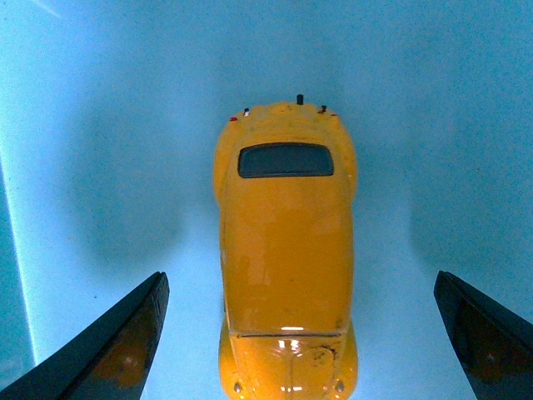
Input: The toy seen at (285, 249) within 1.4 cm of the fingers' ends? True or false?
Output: False.
